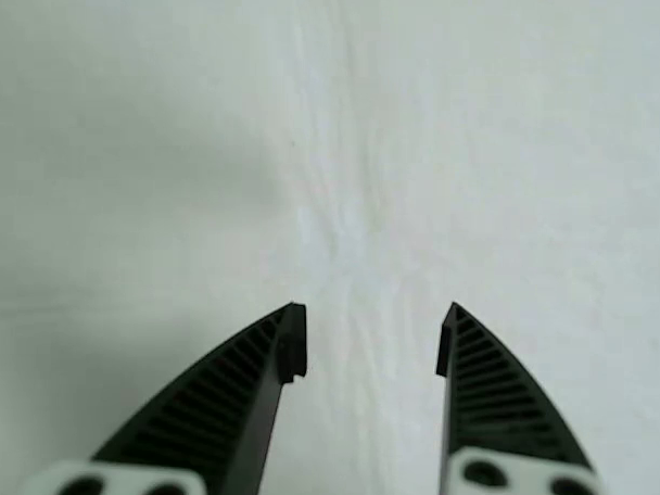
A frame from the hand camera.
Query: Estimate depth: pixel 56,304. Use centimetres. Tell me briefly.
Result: 20.2 centimetres.
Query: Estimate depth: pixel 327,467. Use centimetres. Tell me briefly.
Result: 22.1 centimetres.
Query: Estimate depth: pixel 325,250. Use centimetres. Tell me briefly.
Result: 19.0 centimetres.
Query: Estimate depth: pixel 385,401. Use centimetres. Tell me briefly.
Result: 20.9 centimetres.
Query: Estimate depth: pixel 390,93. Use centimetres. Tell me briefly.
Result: 17.2 centimetres.
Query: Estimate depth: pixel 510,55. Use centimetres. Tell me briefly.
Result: 16.7 centimetres.
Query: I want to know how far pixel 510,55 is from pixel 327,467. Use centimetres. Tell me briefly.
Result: About 18.3 centimetres, straight-line.
